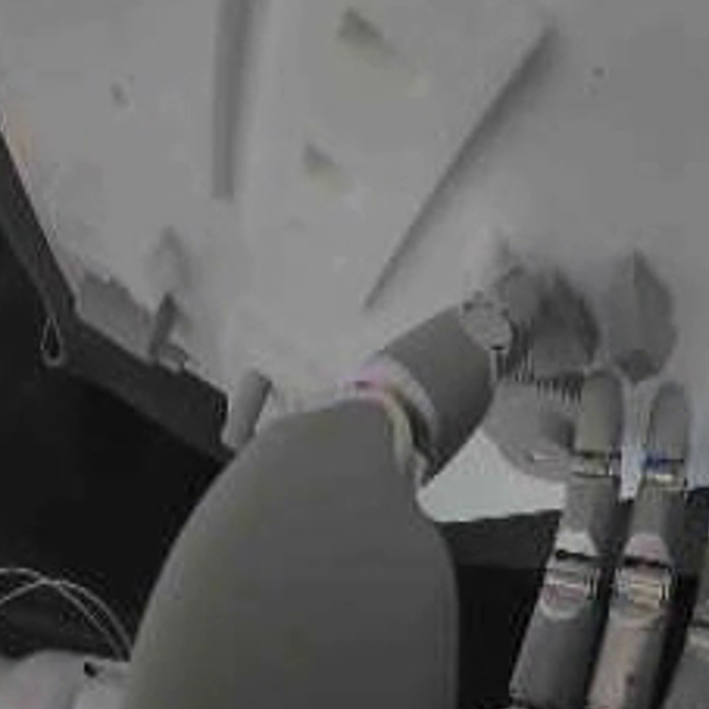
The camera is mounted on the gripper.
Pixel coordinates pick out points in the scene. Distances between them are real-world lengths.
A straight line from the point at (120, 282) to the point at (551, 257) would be 243 mm long.
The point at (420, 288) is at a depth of 154 mm.
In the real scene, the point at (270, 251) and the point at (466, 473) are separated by 172 mm, point to point.
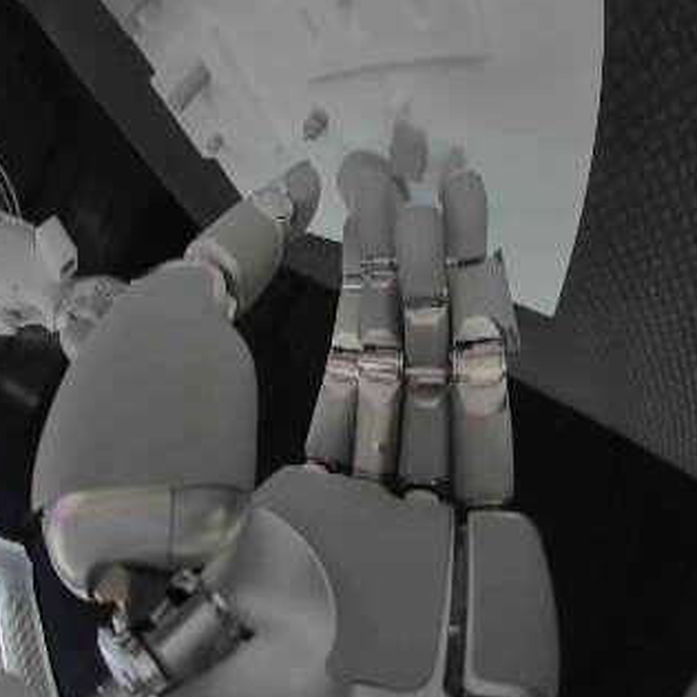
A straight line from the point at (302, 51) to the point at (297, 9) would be 25 mm long.
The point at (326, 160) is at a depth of 226 mm.
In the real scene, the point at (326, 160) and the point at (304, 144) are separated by 22 mm, point to point.
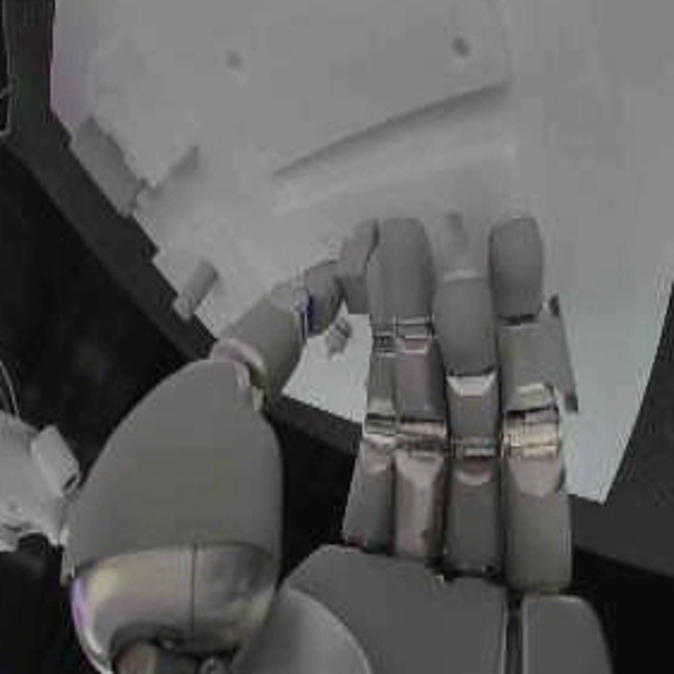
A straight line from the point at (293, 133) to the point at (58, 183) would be 509 mm long.
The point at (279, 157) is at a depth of 132 mm.
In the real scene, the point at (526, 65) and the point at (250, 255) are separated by 180 mm, point to point.
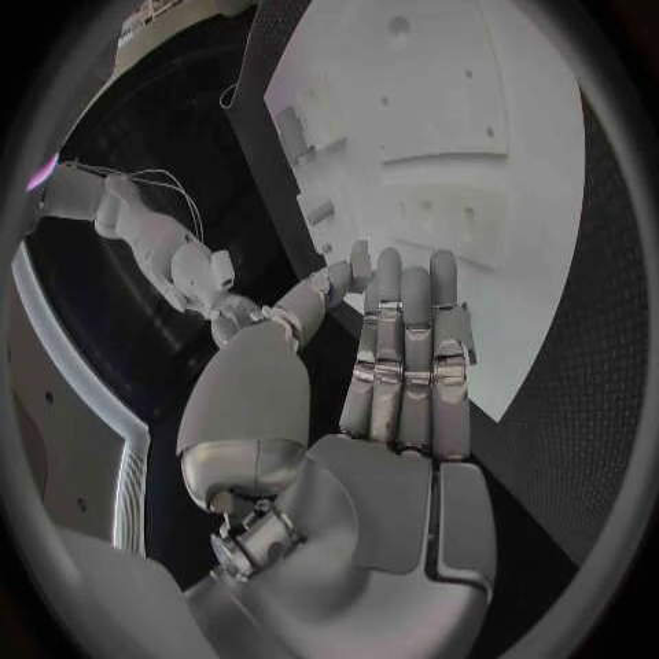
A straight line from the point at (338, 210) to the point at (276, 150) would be 231 mm long.
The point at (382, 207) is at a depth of 183 mm.
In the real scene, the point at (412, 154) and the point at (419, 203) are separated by 35 mm, point to point.
